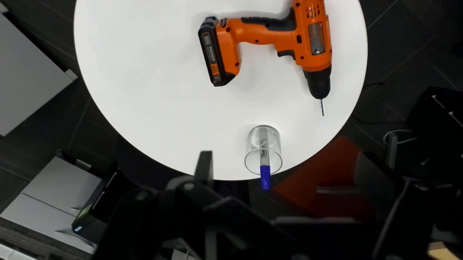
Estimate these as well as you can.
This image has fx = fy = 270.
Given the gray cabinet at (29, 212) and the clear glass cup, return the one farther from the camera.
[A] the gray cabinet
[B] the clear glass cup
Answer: [A] the gray cabinet
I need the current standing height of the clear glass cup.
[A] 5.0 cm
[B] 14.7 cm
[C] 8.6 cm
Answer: [C] 8.6 cm
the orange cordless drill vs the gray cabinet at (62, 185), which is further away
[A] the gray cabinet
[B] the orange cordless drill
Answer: [A] the gray cabinet
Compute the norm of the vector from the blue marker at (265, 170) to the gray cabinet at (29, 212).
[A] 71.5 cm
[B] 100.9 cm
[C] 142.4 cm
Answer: [C] 142.4 cm
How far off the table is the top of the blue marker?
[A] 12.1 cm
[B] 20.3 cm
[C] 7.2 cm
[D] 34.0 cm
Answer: [A] 12.1 cm
